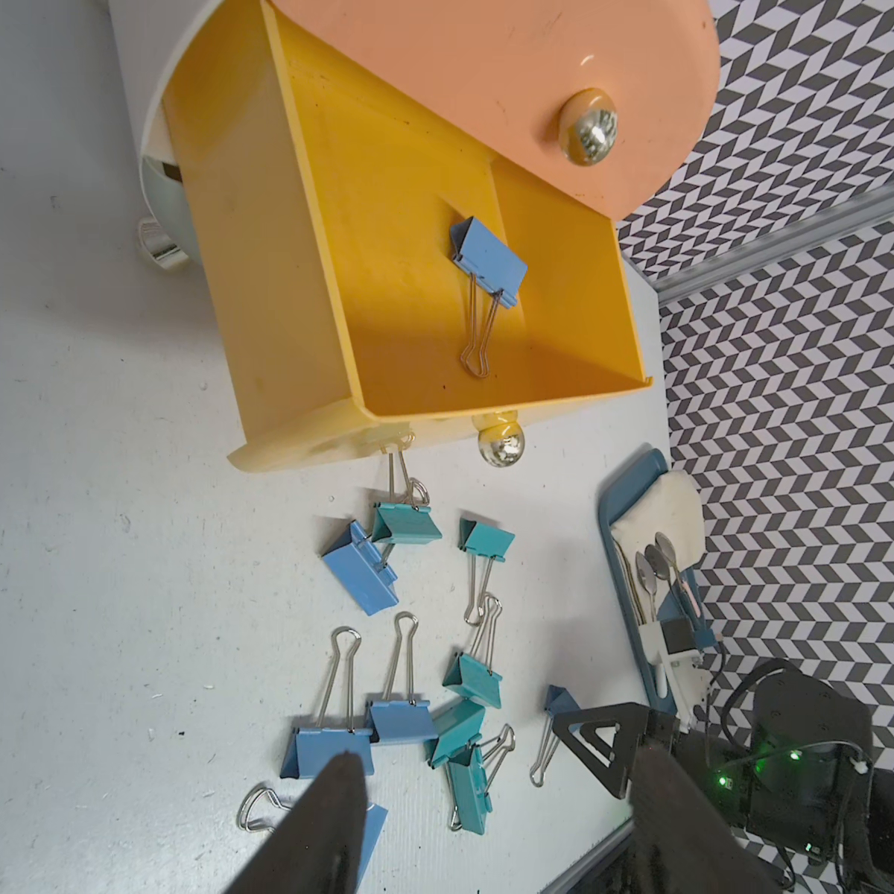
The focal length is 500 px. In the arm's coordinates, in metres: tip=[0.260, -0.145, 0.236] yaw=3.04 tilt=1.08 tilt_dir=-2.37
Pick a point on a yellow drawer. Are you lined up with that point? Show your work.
Yellow drawer: at (331, 178)
Where the gripper would land if lowered vertically: (112, 684)
Gap right in the picture: about 0.024 m
Gap up in the picture: about 0.218 m
Picture right, in the arm's axes = (cos(yaw), sin(yaw)) = (cos(3.04), sin(3.04)) = (-0.995, 0.101)
Picture up, in the arm's axes = (-sin(yaw), cos(yaw)) = (-0.101, -0.995)
Move = gap right * picture right + gap up * picture up = 0.024 * (-0.995, 0.101) + 0.218 * (-0.101, -0.995) = (-0.046, -0.214) m
New position = tip + move = (0.260, -0.145) + (-0.046, -0.214) = (0.214, -0.359) m
Length of the move = sqrt((-0.046)^2 + (-0.214)^2) = 0.219 m
Lined up (within 0.02 m)? 0.219 >= 0.02, so no
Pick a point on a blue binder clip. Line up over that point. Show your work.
Blue binder clip: at (316, 743)
Where the gripper would land if lowered vertically: (112, 684)
Gap right in the picture: about 0.103 m
Gap up in the picture: about -0.037 m
Picture right, in the arm's axes = (cos(yaw), sin(yaw)) = (cos(3.04), sin(3.04)) = (-0.995, 0.101)
Picture up, in the arm's axes = (-sin(yaw), cos(yaw)) = (-0.101, -0.995)
Move = gap right * picture right + gap up * picture up = 0.103 * (-0.995, 0.101) + (-0.037) * (-0.101, -0.995) = (-0.099, 0.047) m
New position = tip + move = (0.260, -0.145) + (-0.099, 0.047) = (0.161, -0.098) m
Length of the move = sqrt((-0.099)^2 + 0.047^2) = 0.110 m
Lined up before moving (within 0.02 m)? 0.110 >= 0.02, so no
